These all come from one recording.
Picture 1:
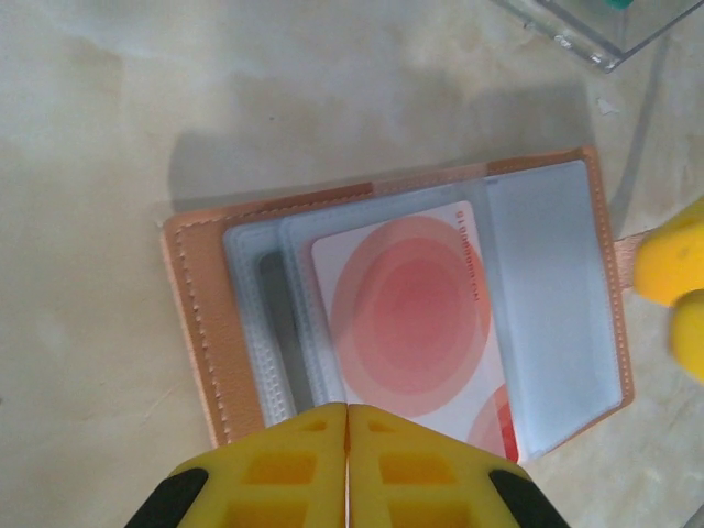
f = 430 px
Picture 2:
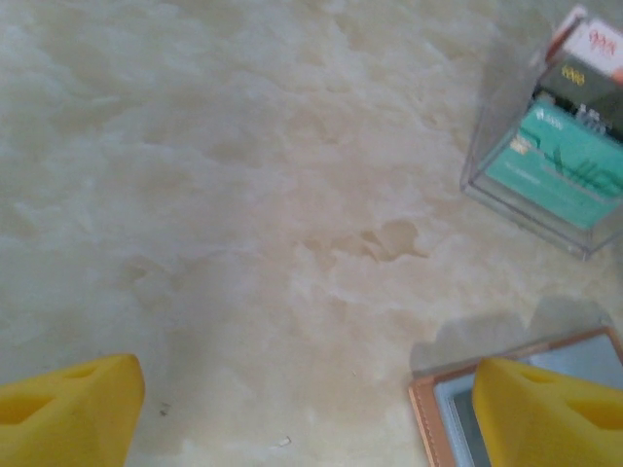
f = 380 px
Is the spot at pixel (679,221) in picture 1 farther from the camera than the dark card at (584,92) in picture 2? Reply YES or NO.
NO
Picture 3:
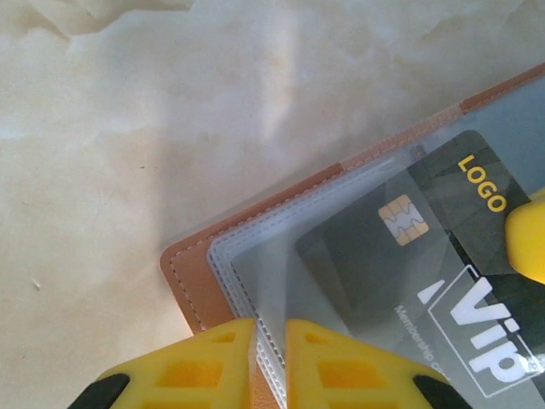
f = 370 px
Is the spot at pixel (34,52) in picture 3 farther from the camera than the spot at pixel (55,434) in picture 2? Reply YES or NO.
YES
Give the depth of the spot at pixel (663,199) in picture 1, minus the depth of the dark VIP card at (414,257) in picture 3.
0.112 m
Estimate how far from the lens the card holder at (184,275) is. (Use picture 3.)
0.096 m
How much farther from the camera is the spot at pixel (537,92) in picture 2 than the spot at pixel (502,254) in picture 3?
0.156 m
